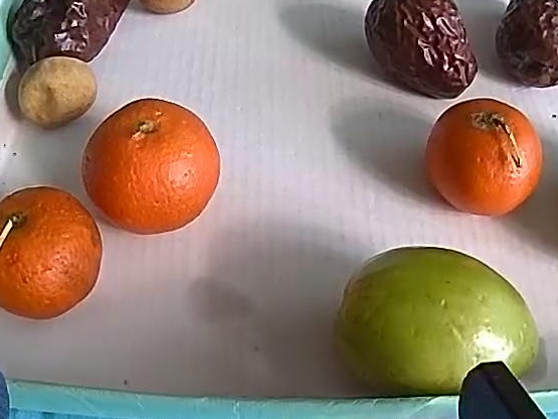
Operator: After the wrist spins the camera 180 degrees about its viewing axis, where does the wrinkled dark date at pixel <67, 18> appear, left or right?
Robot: right
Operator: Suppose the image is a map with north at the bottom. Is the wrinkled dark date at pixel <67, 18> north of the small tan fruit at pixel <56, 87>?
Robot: no
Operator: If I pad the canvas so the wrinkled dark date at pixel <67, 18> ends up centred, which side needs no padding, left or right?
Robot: right
